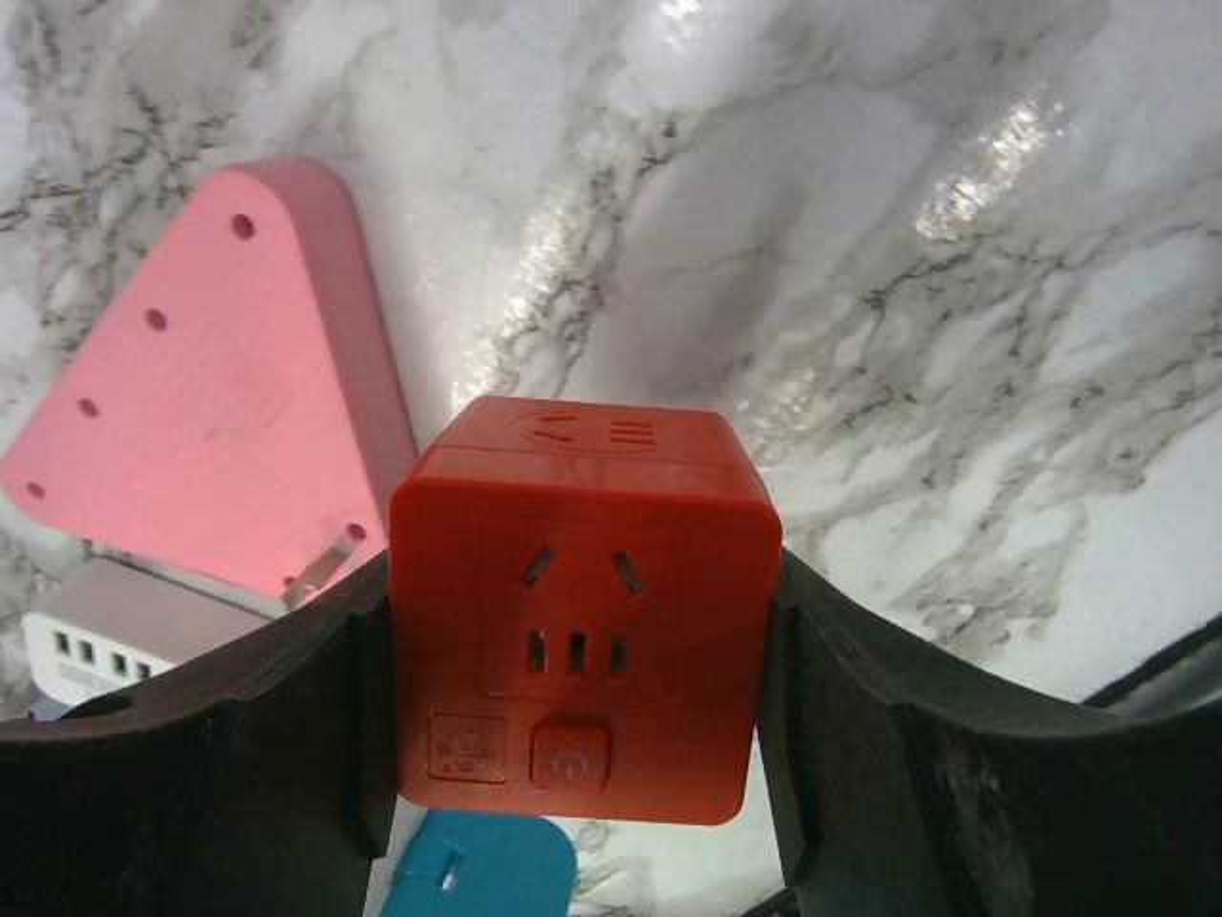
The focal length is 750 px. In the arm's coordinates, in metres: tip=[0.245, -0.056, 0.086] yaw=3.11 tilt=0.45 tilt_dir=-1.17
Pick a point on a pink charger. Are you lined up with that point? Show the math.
Pink charger: at (222, 434)
Spot straight below the gripper: (585, 561)
Gap right in the picture ≈ -0.114 m
Gap up in the picture ≈ -0.001 m
Picture right, in the arm's axes = (cos(yaw), sin(yaw)) = (cos(3.11), sin(3.11)) = (-1.000, 0.032)
Picture up, in the arm's axes = (-sin(yaw), cos(yaw)) = (-0.032, -1.000)
Move = gap right × picture right + gap up × picture up = -0.114 × (-1.000, 0.032) + (-0.001) × (-0.032, -1.000) = (0.114, -0.003) m
New position = tip + move = (0.245, -0.056) + (0.114, -0.003) = (0.359, -0.059) m
Distance to move = √(0.114² + (-0.003)²) = 0.114 m
Lined up (within 0.02 m)? 0.114 ≥ 0.02, so no
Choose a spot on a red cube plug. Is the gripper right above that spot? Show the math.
Red cube plug: at (587, 549)
Spot straight below the gripper: (585, 561)
Gap right in the picture ≈ 0.009 m
Gap up in the picture ≈ 0.024 m
Picture right, in the arm's axes = (cos(yaw), sin(yaw)) = (cos(3.11), sin(3.11)) = (-1.000, 0.032)
Picture up, in the arm's axes = (-sin(yaw), cos(yaw)) = (-0.032, -1.000)
Move = gap right × picture right + gap up × picture up = 0.009 × (-1.000, 0.032) + 0.024 × (-0.032, -1.000) = (-0.010, -0.024) m
New position = tip + move = (0.245, -0.056) + (-0.010, -0.024) = (0.235, -0.080) m
Distance to move = √((-0.010)² + (-0.024)²) = 0.026 m
Lined up (within 0.02 m)? 0.026 ≥ 0.02, so no
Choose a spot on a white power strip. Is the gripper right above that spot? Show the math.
White power strip: at (117, 625)
Spot straight below the gripper: (585, 561)
Gap right in the picture ≈ -0.188 m
Gap up in the picture ≈ -0.085 m
Picture right, in the arm's axes = (cos(yaw), sin(yaw)) = (cos(3.11), sin(3.11)) = (-1.000, 0.032)
Picture up, in the arm's axes = (-sin(yaw), cos(yaw)) = (-0.032, -1.000)
Move = gap right × picture right + gap up × picture up = -0.188 × (-1.000, 0.032) + (-0.085) × (-0.032, -1.000) = (0.191, 0.079) m
New position = tip + move = (0.245, -0.056) + (0.191, 0.079) = (0.436, 0.023) m
Distance to move = √(0.191² + 0.079²) = 0.207 m
Lined up (within 0.02 m)? 0.207 ≥ 0.02, so no
